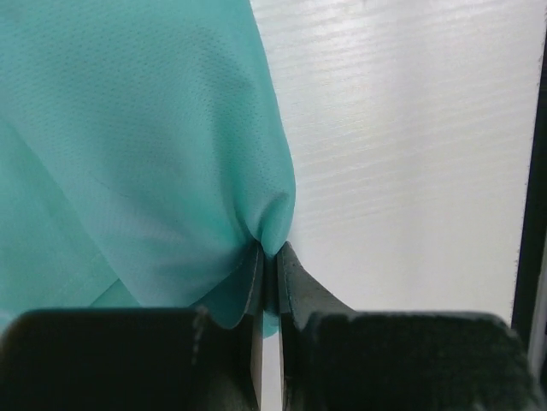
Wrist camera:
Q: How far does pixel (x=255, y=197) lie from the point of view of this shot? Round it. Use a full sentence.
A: The estimated depth of pixel (x=255, y=197) from the camera is 15 centimetres.
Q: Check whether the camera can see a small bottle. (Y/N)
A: N
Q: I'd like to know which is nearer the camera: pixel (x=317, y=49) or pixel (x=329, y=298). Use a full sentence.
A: In the depth comparison of pixel (x=317, y=49) and pixel (x=329, y=298), the closer one is pixel (x=329, y=298).
